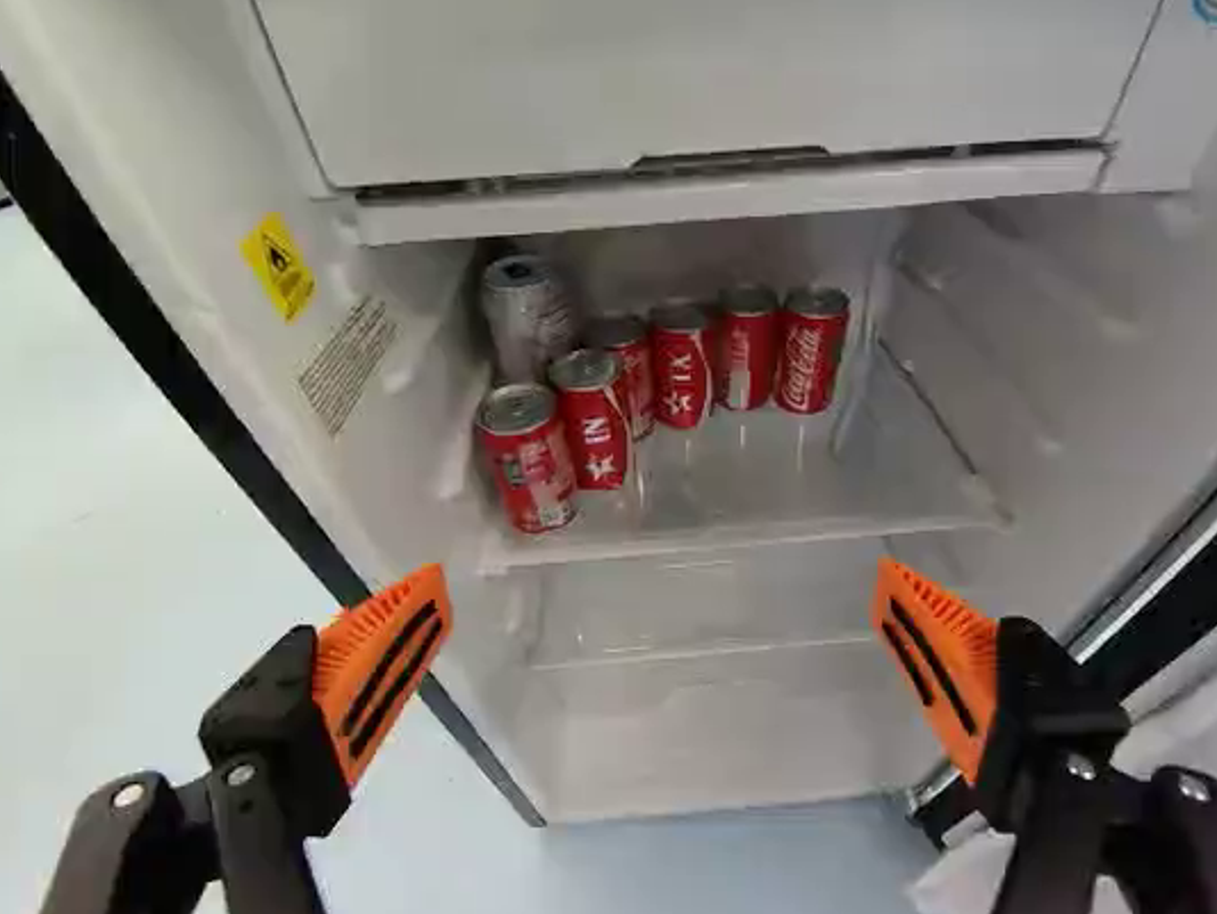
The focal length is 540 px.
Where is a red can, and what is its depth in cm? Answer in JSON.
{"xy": [814, 320], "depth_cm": 43.4}
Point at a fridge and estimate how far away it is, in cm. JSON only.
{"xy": [1054, 121], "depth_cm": 22.6}
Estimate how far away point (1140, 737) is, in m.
0.261
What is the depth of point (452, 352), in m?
0.369
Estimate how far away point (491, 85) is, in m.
0.200
